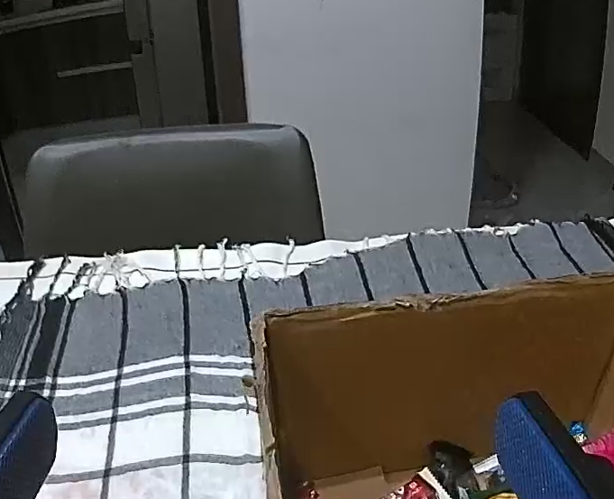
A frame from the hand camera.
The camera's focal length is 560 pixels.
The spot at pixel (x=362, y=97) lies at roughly 1326 mm from the camera.
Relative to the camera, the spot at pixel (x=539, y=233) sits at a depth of 625 mm.
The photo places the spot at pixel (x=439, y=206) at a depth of 1508 mm.
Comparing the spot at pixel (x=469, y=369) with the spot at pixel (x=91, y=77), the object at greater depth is the spot at pixel (x=91, y=77).
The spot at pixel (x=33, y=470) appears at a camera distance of 96 mm.
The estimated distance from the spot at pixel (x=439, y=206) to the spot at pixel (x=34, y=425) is 1479 mm.
